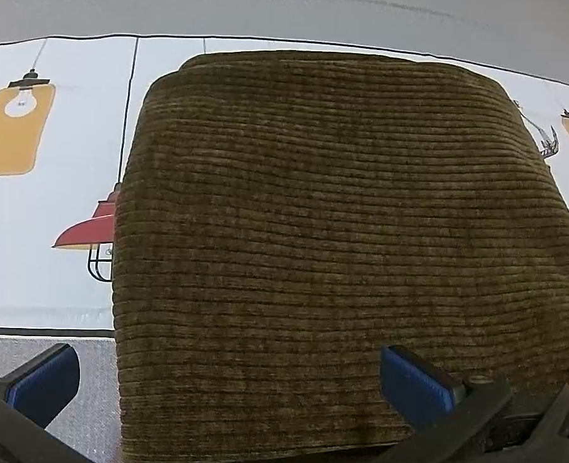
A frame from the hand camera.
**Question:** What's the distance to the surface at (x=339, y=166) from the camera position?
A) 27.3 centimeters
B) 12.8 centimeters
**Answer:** A

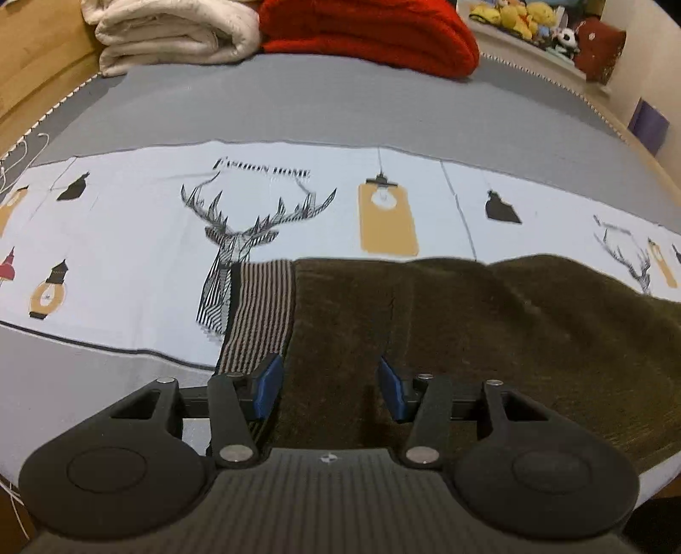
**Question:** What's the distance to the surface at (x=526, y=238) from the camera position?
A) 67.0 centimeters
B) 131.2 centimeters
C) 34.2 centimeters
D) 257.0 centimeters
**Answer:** C

